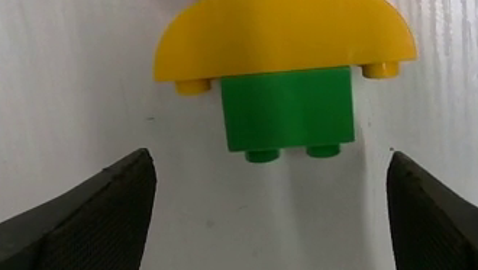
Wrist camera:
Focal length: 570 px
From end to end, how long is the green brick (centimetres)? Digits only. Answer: 3.3
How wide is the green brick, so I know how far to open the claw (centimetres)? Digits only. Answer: 2.0
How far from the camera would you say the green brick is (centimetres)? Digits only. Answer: 14.5
